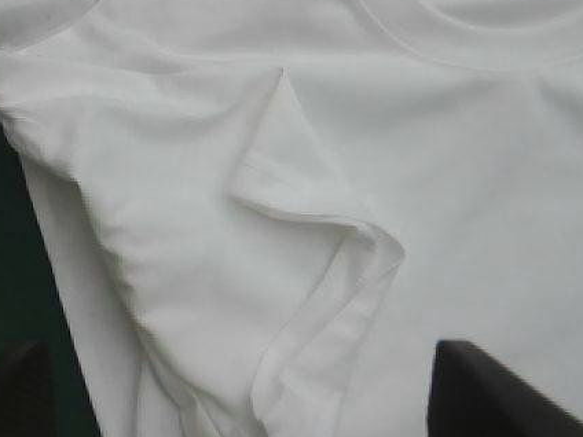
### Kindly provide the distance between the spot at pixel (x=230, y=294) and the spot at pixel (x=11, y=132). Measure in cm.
Around 11.6 cm.

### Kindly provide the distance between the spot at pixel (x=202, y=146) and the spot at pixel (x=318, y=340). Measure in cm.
Around 10.1 cm.

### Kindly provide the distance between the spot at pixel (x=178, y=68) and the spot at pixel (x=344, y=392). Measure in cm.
Around 16.4 cm.

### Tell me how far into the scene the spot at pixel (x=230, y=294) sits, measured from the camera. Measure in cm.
Close to 30.0 cm.

